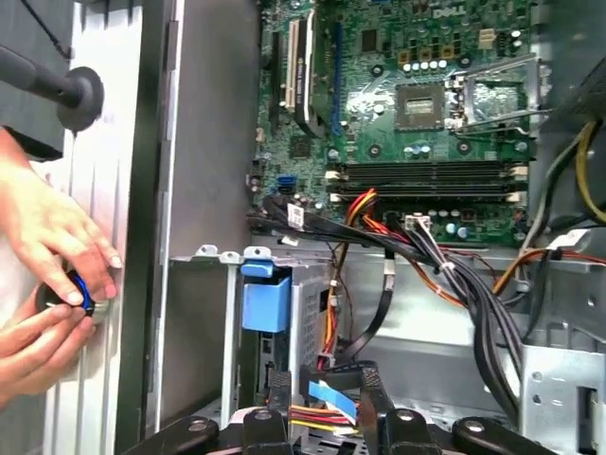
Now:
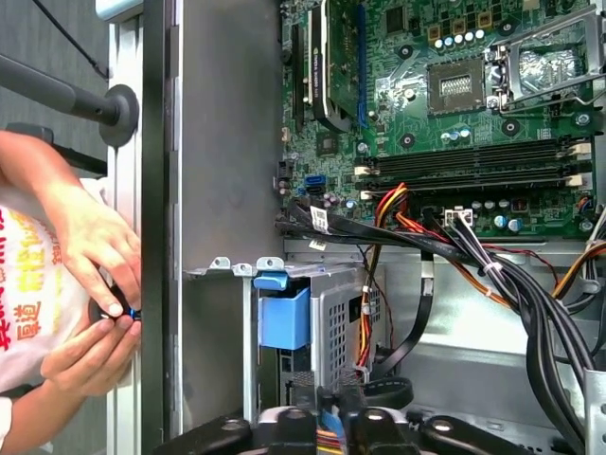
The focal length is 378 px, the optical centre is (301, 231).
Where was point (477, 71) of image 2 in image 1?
[439, 96]
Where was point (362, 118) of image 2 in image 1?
[335, 127]
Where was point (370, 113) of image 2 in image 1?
[342, 122]
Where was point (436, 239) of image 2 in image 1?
[399, 240]
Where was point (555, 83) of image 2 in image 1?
[502, 114]
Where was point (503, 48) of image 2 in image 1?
[461, 79]
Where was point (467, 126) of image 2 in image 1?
[427, 143]
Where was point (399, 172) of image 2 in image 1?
[365, 178]
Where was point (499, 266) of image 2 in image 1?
[452, 266]
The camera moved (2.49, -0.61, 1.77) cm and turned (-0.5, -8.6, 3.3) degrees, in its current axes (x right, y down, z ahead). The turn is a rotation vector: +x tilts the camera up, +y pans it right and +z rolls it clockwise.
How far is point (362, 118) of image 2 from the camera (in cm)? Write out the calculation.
Same point in image 1: (335, 127)
Lens distortion: small
Without the rotation = (335, 127) rotated by (0.5, 8.6, -3.3) degrees = (387, 117)
Disparity in x = 387 - 362 = 25 px
Pixels from centre = 387 - 301 = 86 px
Depth = (focal length × move right - pixels from centre × move ahead) / disparity = (378 × 2.49 - 86 × 1.77) / 25 = (941.22 - 152.22) / 25 = 789 / 25 = 31.6 cm
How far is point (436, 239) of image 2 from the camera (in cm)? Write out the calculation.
Same point in image 1: (399, 240)
Lens distortion: small
Without the rotation = (399, 240) rotated by (0.5, 8.6, -3.3) degrees = (463, 229)
Disparity in x = 463 - 436 = 27 px
Pixels from centre = 463 - 301 = 162 px
Depth = (focal length × move right - pixels from centre × move ahead) / disparity = (378 × 2.49 - 162 × 1.77) / 27 = (941.22 - 286.74) / 27 = 654.48 / 27 = 24.2 cm
